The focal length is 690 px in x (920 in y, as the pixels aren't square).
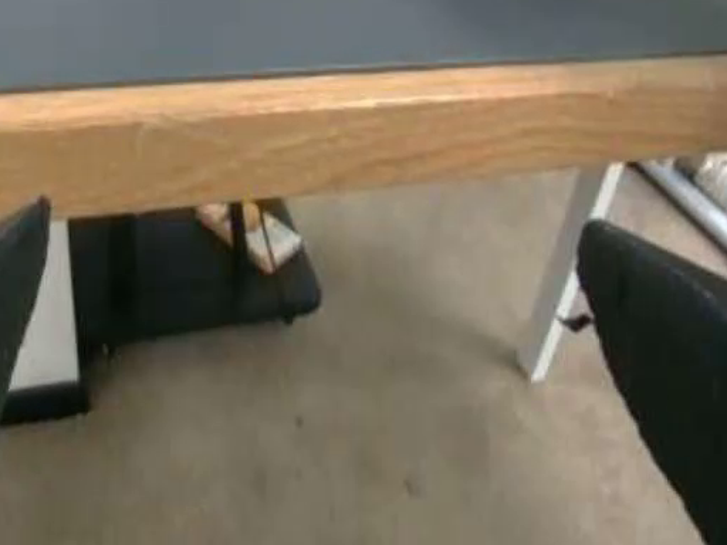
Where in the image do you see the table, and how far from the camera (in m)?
(259,148), 0.181 m

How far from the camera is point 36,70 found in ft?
0.55

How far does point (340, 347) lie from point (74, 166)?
110.7 cm

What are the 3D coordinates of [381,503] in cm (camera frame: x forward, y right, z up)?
(106.4, 2.3, -26.0)

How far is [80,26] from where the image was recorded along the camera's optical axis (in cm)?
18.6

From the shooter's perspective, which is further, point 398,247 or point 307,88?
point 398,247

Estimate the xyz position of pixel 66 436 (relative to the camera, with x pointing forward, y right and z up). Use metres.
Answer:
(1.032, -0.465, -0.194)

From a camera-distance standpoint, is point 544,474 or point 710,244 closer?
point 544,474

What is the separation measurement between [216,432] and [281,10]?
932 millimetres

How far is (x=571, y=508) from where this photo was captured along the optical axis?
1126 millimetres

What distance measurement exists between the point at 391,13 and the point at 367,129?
0.161ft

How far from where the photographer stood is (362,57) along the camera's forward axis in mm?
201

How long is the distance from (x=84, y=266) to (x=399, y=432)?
599mm

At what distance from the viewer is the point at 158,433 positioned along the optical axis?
1067 millimetres

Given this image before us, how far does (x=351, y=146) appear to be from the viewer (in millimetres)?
193

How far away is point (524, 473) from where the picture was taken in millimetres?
1153

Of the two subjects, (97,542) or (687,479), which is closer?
(687,479)

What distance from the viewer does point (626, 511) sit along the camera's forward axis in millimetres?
1145
